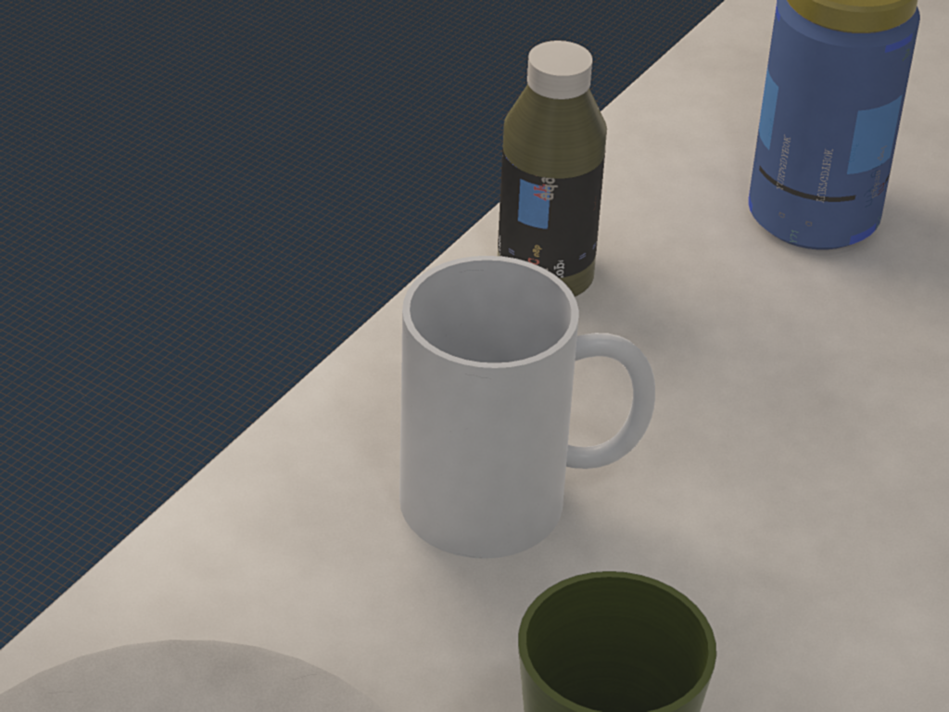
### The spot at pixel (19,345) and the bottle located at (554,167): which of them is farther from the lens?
spot at pixel (19,345)

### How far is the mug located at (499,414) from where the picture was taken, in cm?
89.6

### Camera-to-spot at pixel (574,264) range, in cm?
107.6

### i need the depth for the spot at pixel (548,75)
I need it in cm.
101.4

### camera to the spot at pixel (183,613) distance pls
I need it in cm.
92.1

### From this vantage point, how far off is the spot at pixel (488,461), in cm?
91.3

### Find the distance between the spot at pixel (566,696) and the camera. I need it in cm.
83.6

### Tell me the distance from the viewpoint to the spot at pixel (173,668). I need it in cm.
87.8

